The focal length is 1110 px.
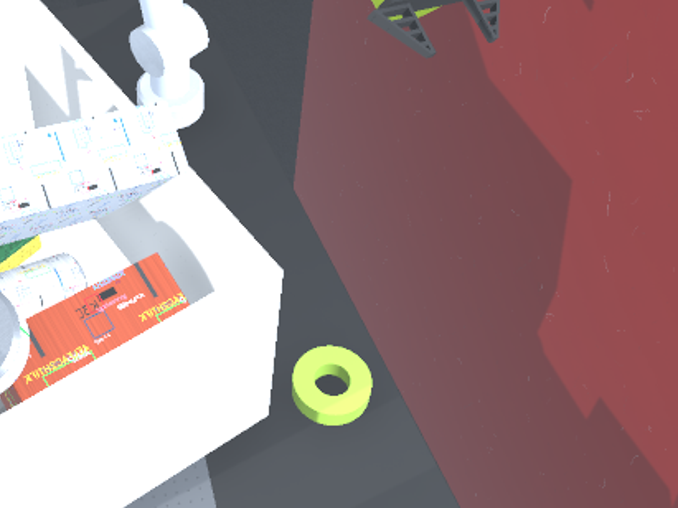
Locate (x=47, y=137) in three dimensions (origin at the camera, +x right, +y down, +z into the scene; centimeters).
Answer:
(-21.0, -8.4, 78.2)

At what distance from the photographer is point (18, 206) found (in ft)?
2.486

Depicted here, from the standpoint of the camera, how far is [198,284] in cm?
92.7

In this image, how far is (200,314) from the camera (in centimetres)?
77.7

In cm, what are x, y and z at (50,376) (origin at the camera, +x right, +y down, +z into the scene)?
(-21.7, 9.4, 82.3)

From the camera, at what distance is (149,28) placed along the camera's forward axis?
107.6cm

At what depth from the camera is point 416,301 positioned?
141.1 centimetres

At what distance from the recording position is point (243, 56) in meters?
2.405

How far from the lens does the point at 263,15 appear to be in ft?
8.167

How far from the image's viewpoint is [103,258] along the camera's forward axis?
105.8 centimetres

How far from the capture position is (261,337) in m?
0.861
